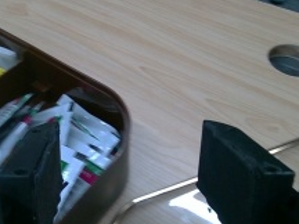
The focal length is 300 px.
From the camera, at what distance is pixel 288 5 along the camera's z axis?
60.82 inches

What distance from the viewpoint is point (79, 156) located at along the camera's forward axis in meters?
0.185

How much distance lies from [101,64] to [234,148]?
25.3cm

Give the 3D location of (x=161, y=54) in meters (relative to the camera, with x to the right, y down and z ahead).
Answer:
(0.011, -0.062, 0.333)

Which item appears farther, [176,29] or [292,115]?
[176,29]

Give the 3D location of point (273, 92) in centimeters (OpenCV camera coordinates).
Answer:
(11.7, -1.9, 30.9)

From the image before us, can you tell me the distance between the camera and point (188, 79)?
1.025ft

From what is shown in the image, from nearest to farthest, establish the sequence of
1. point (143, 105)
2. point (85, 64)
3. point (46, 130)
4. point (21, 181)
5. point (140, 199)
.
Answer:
point (21, 181) < point (46, 130) < point (140, 199) < point (143, 105) < point (85, 64)

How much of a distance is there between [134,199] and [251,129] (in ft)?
0.403

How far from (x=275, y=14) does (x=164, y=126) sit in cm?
21.9

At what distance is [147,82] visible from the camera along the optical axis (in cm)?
30.7

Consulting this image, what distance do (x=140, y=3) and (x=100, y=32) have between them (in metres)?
0.076

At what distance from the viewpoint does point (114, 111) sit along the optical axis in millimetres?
220

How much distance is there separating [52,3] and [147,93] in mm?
197

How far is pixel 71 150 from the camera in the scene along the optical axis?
7.35 inches

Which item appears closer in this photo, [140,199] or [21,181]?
[21,181]

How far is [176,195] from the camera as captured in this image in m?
0.235

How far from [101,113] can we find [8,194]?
0.556ft

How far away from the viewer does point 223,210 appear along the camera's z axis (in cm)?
8.8

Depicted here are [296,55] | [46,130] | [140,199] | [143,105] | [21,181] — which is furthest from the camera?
[296,55]

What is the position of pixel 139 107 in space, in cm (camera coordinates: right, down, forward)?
(-1.1, -0.4, 28.6)

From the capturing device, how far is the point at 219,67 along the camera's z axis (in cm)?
32.6
